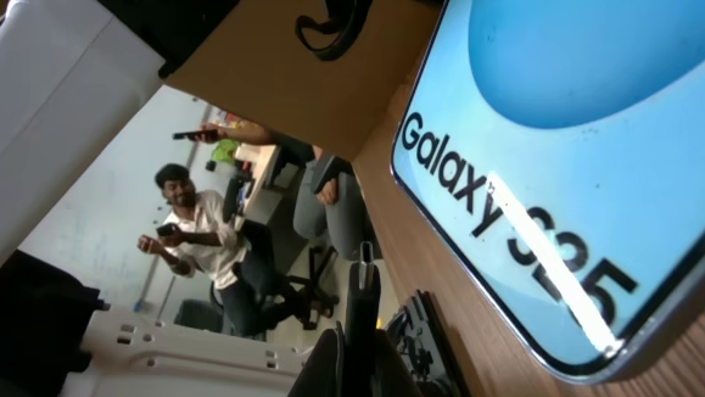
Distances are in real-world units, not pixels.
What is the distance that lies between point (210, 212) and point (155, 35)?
7.570 feet

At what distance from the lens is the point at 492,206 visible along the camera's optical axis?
63 mm

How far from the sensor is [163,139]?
2727 mm

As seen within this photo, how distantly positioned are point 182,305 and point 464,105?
3323mm

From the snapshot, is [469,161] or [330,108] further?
[330,108]

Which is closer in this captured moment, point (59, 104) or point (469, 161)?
point (469, 161)

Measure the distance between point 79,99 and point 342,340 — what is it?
6.18 inches

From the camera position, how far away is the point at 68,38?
15.5 centimetres

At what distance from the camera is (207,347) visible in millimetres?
292

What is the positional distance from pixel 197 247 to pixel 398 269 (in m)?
1.967

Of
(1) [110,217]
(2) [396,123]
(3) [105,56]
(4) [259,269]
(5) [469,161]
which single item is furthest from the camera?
(1) [110,217]

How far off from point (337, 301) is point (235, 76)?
6.583 ft

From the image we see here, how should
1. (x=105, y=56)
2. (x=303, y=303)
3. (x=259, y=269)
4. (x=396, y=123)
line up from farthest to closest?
(x=303, y=303)
(x=259, y=269)
(x=396, y=123)
(x=105, y=56)

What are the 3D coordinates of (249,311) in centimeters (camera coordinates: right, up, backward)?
(-61.8, -67.5, -236.2)

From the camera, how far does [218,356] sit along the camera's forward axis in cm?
29.1

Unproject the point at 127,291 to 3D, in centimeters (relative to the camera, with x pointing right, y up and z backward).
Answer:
(-166.8, -69.0, -292.2)

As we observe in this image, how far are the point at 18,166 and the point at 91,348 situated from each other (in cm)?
13.8

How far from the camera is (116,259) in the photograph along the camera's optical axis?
9.404 feet

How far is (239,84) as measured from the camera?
0.694m

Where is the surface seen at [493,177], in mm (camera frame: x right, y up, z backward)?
(23, 3, -64)

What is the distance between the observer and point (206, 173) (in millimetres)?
2529

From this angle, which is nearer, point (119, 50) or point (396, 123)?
point (119, 50)

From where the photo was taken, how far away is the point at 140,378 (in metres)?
0.262
